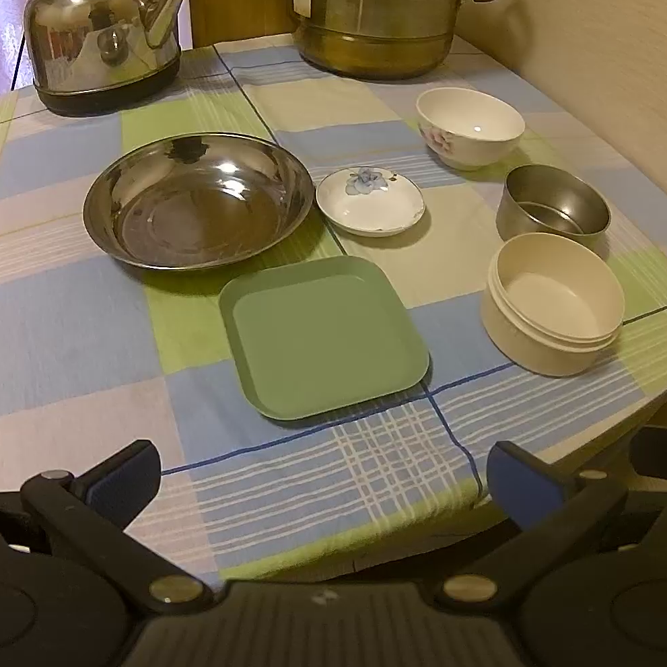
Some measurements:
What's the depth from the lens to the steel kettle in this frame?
The depth is 536 millimeters.
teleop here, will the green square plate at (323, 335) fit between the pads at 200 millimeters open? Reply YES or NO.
YES.
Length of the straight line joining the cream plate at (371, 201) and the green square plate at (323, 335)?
approx 177 millimeters
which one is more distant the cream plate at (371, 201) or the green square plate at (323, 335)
The cream plate is farther.
